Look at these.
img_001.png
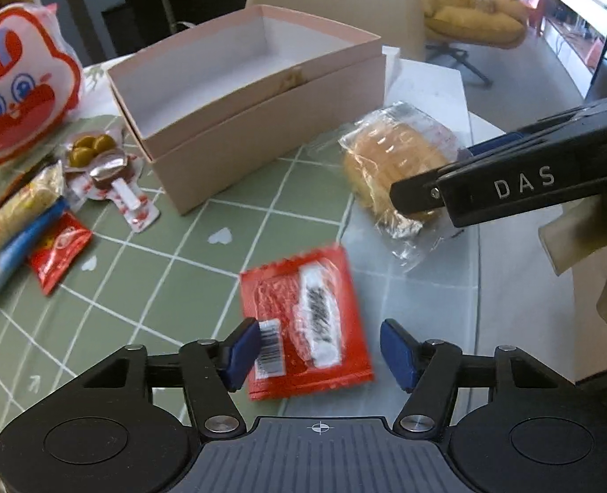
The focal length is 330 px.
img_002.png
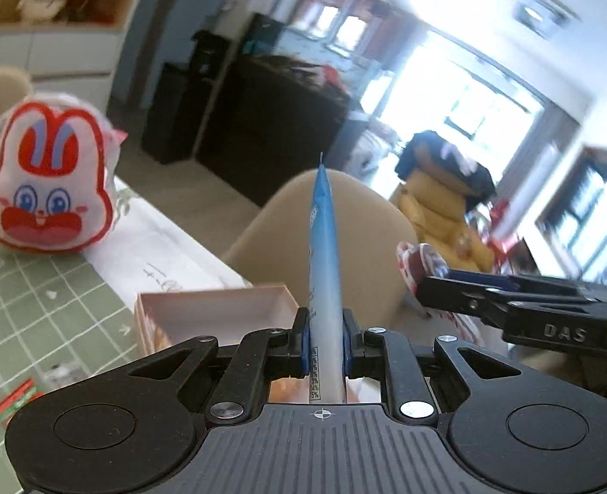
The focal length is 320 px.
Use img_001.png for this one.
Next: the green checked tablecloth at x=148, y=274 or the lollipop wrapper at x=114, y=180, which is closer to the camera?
Looks like the green checked tablecloth.

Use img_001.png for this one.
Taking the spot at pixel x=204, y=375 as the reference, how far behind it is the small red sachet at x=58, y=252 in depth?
By about 13.6 cm.

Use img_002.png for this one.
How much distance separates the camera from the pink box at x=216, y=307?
Somewhere near 38.9 cm.

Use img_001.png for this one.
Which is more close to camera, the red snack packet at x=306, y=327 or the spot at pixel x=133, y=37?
The nearer one is the red snack packet at x=306, y=327.

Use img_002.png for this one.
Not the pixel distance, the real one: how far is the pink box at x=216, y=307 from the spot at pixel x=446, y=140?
Estimated: 215.6 cm.

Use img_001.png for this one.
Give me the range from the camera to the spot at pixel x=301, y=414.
Its depth is about 14.8 cm.

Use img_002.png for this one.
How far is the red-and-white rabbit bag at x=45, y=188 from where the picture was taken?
29.6 cm, roughly.

